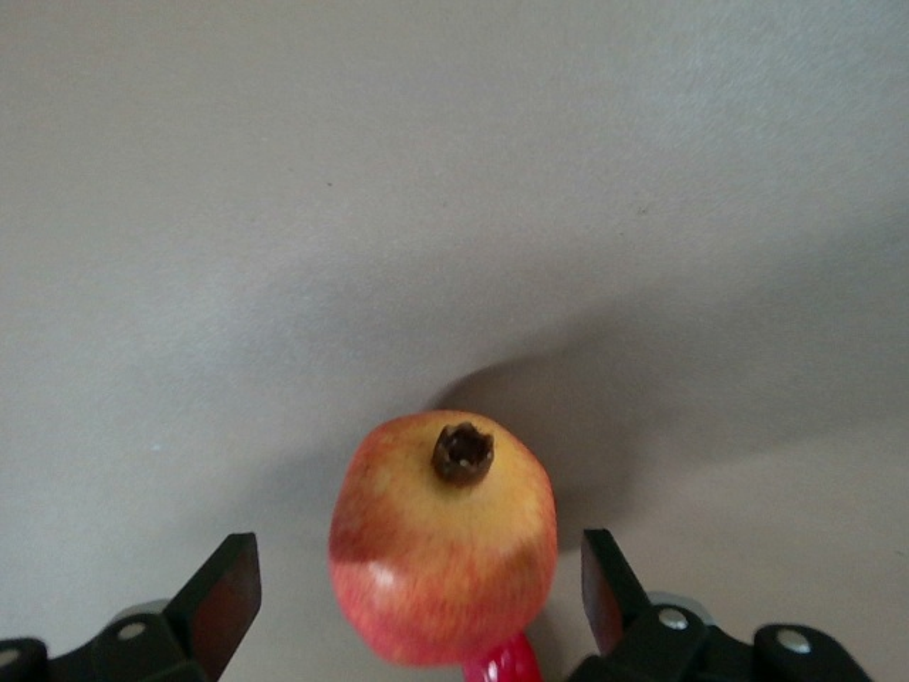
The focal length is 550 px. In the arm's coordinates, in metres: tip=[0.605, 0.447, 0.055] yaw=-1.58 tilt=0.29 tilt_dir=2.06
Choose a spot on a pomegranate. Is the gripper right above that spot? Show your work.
Pomegranate: at (442, 537)
Where the gripper would land: (421, 543)
Offset right in the image: about 0.009 m
Offset up in the image: about 0.009 m
Image right, in the arm's axes = (cos(yaw), sin(yaw)) = (cos(-1.58), sin(-1.58)) = (-0.009, -1.000)
Image up, in the arm's axes = (-sin(yaw), cos(yaw)) = (1.000, -0.009)
Move = offset right * image right + offset up * image up = 0.009 * (-0.009, -1.000) + 0.009 * (1.000, -0.009) = (0.009, -0.009) m
New position = tip + move = (0.605, 0.447) + (0.009, -0.009) = (0.614, 0.438) m
Length of the move = sqrt(0.009^2 + (-0.009)^2) = 0.013 m
Lined up (within 0.02 m)? 0.013 < 0.02, so yes
